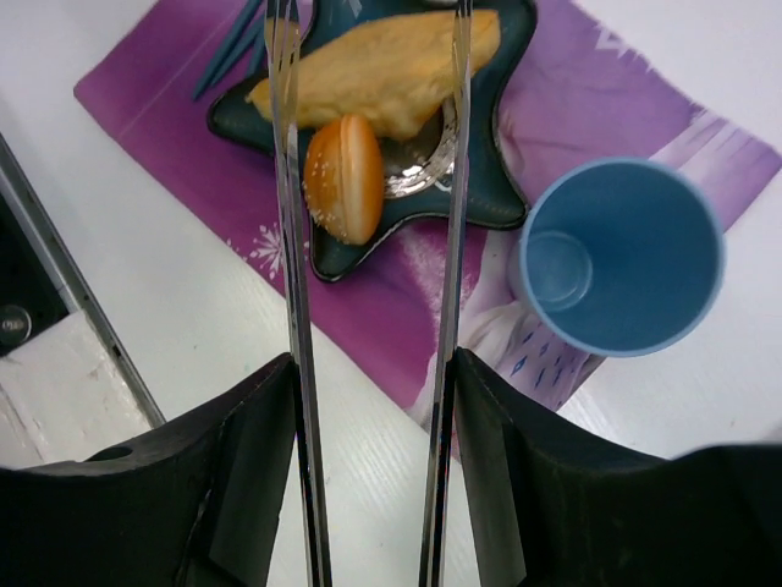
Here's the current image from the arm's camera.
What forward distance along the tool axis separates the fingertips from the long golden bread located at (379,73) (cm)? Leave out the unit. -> 20.2
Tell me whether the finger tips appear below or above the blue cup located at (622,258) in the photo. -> below
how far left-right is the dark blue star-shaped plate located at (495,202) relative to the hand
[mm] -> right 70
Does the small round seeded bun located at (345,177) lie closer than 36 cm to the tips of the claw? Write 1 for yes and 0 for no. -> 1
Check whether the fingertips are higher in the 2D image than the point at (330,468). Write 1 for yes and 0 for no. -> 1
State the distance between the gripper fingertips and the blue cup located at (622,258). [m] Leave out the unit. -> 0.201
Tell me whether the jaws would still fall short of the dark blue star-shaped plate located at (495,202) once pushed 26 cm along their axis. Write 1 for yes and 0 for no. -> 0
